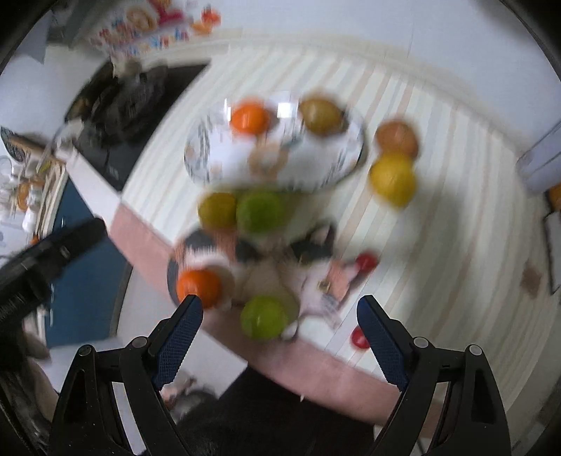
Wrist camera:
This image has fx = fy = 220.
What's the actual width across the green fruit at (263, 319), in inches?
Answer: 2.2 in
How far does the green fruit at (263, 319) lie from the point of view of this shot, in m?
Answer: 0.227 m
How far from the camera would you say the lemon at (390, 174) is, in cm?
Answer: 20.7 cm
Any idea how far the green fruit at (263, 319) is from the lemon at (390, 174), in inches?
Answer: 8.3 in
